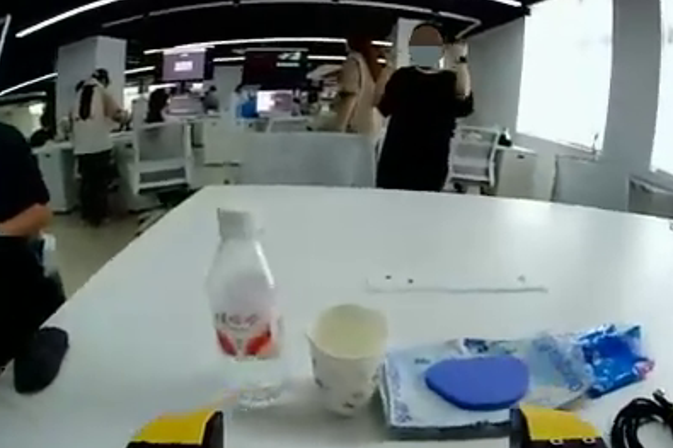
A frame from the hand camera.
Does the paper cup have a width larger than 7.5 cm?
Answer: no
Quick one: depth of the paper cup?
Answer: The estimated depth of the paper cup from the camera is 28.2 cm.
